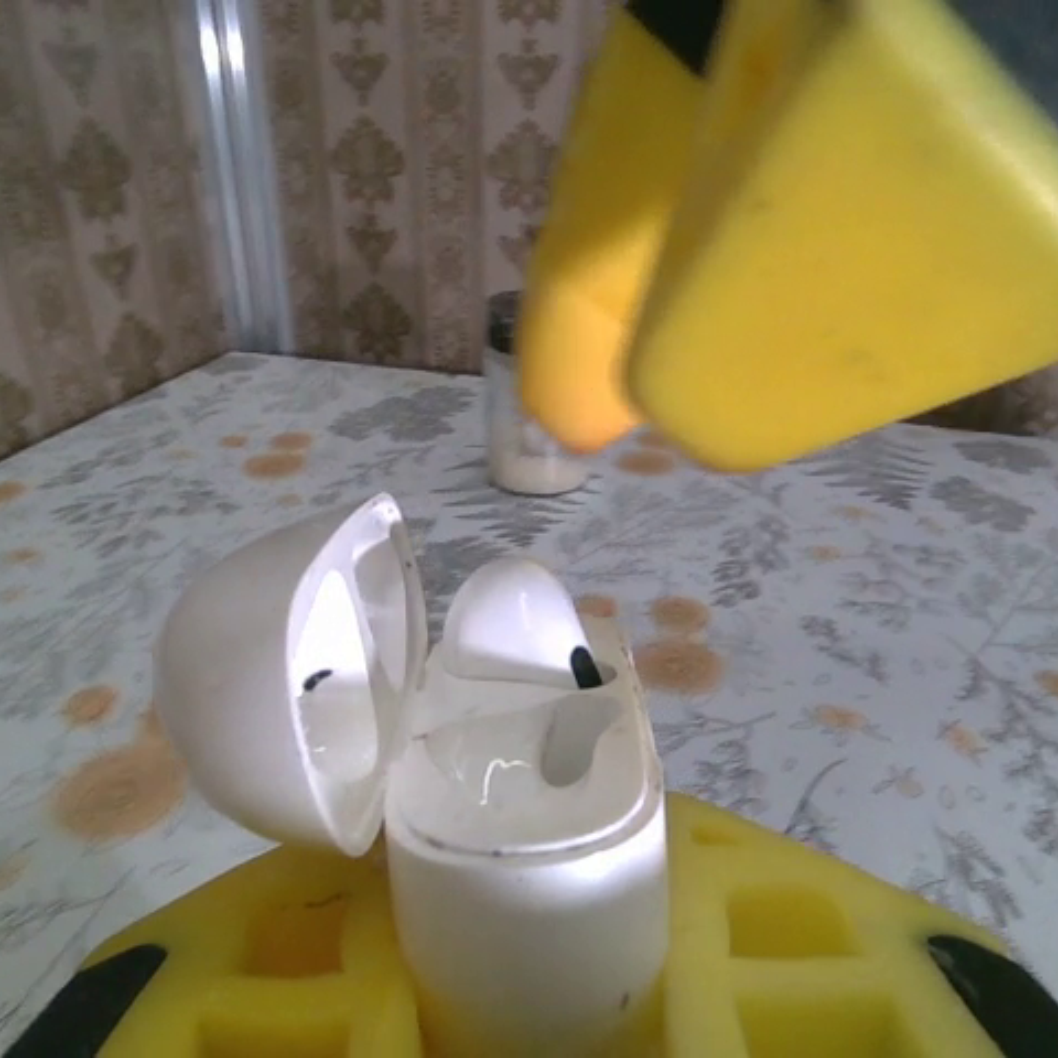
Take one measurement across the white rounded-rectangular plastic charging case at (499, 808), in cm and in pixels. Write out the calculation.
Actual size ≈ 4.4 cm
Endpoints: (256, 542), (656, 980)
Size in pixels = √((656 − 256)² + (980 − 542)²) = 593 px
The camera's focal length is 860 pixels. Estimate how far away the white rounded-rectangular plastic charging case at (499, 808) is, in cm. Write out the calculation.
Depth = focal length × actual size ÷ size in pixels = 860 × 4.4 ÷ 593 = 6.4 cm
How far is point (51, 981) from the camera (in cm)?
23.7
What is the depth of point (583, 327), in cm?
12.7
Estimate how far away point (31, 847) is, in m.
0.28
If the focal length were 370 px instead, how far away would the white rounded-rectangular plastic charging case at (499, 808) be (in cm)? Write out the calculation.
Depth = focal length × actual size ÷ size in pixels = 370 × 4.4 ÷ 593 = 2.7 cm
